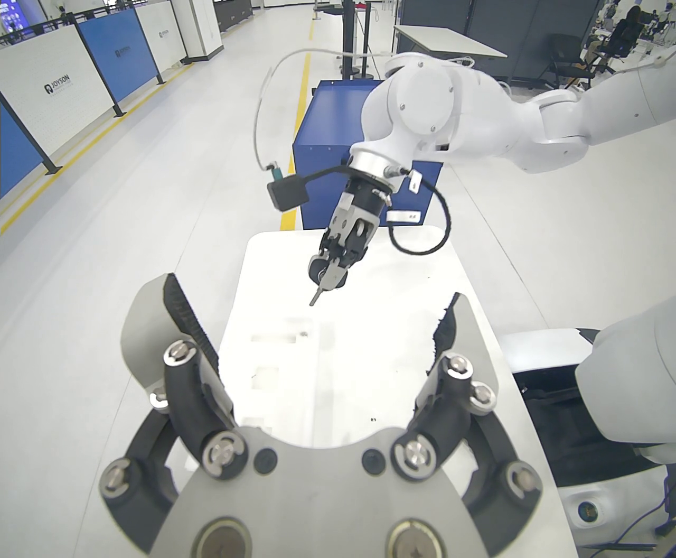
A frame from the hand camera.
The nearer to the camera, of the point at (56, 121) and the point at (154, 45), is the point at (56, 121).
From the viewpoint of this photo, the point at (119, 436) is 960 millimeters away.
The range from the camera to the point at (252, 66) is 4218 millimeters.
In this photo, of the point at (465, 122) and the point at (417, 232), the one closer to the camera is the point at (465, 122).
The estimated depth of the point at (250, 310) from the camera is 606 millimeters.
The direct distance between the point at (56, 121) and the point at (417, 232) works out to 3880 millimeters.
